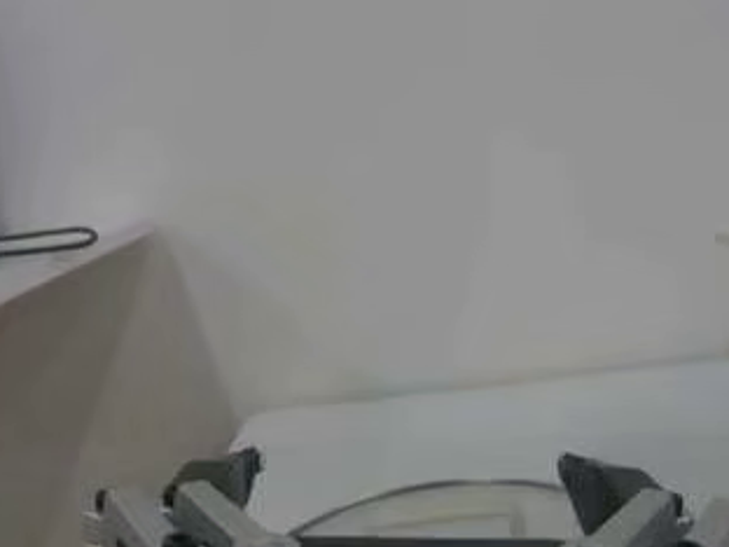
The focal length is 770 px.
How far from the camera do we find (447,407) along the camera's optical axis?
26.80 inches

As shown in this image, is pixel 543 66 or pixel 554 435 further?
pixel 543 66

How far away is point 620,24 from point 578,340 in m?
0.282

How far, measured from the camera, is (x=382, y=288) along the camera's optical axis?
732mm

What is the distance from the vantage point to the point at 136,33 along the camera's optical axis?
2.346 feet

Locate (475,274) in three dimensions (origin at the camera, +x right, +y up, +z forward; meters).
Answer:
(0.104, -0.001, 0.716)

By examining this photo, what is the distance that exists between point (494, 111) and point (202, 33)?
275 mm

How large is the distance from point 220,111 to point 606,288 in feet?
1.286

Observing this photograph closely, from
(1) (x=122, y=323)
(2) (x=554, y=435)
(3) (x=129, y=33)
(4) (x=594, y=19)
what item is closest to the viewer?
(2) (x=554, y=435)

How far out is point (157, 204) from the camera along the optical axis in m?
0.747

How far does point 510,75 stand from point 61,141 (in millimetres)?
429

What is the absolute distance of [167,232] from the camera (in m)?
0.751

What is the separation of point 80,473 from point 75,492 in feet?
0.076

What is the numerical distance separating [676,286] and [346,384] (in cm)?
32.3

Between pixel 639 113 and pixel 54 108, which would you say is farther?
pixel 54 108

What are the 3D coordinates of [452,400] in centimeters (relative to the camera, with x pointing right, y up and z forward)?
(8.0, -11.5, 69.6)

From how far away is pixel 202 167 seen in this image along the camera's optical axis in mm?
732

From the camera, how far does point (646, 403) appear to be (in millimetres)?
624

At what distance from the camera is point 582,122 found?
2.214 feet

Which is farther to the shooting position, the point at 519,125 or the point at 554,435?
the point at 519,125

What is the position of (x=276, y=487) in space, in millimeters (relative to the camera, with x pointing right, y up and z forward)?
(-69, -168, 604)

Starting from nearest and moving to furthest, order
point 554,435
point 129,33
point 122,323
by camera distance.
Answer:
point 554,435 → point 129,33 → point 122,323

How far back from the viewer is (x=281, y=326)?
0.754 m
